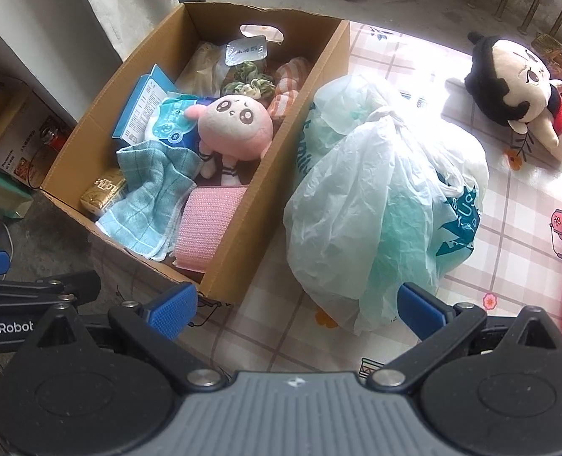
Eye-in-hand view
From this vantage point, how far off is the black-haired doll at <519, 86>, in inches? 11.3
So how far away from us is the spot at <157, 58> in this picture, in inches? 16.4
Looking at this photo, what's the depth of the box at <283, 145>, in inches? 11.5
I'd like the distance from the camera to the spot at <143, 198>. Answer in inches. 14.6
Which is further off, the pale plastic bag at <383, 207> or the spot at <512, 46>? spot at <512, 46>
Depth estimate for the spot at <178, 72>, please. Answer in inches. 18.6
